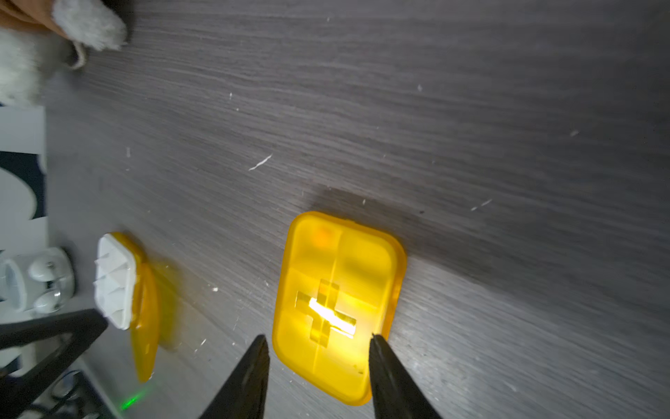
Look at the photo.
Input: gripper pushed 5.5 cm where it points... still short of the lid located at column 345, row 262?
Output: no
